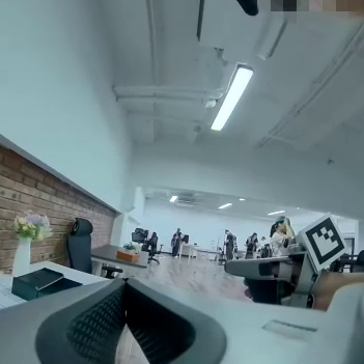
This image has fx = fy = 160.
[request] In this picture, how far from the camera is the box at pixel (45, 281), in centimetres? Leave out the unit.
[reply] 41
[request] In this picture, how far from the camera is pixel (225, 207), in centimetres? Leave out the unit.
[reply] 624
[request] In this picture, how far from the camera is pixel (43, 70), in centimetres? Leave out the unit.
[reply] 53
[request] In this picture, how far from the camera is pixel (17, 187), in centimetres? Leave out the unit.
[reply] 55
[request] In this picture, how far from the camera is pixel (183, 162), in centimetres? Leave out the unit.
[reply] 357
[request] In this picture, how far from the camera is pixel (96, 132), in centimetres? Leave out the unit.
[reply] 137
